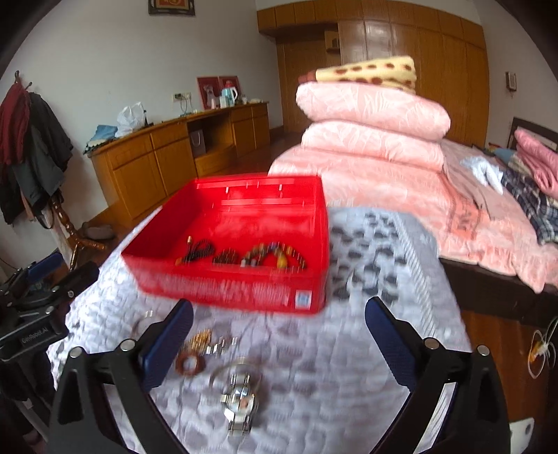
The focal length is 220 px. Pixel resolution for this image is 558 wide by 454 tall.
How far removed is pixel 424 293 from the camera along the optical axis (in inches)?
8.49

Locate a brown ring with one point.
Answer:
(190,365)

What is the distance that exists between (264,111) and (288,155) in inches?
83.52

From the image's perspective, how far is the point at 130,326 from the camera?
0.21m

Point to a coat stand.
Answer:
[74, 238]

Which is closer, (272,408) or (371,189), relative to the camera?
(272,408)

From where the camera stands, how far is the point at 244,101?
221.2cm

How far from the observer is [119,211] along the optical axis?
53.95 inches

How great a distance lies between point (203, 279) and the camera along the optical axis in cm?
20.2

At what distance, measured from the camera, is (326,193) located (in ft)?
2.35

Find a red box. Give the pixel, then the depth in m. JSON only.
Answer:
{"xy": [244, 290], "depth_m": 0.201}

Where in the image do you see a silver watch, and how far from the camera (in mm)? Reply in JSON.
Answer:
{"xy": [239, 402], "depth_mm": 135}

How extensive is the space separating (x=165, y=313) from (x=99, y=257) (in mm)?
1456

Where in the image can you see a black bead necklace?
(201,250)

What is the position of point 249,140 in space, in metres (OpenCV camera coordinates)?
(-0.360, -1.181, 2.395)

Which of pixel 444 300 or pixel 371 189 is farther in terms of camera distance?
pixel 371 189

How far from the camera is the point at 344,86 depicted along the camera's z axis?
0.68 m

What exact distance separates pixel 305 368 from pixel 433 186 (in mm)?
741

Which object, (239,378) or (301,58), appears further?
(301,58)

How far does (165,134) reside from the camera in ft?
4.61

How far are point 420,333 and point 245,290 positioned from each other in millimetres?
192

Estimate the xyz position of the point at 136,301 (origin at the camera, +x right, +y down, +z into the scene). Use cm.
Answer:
(-19.7, 8.8, 24.0)
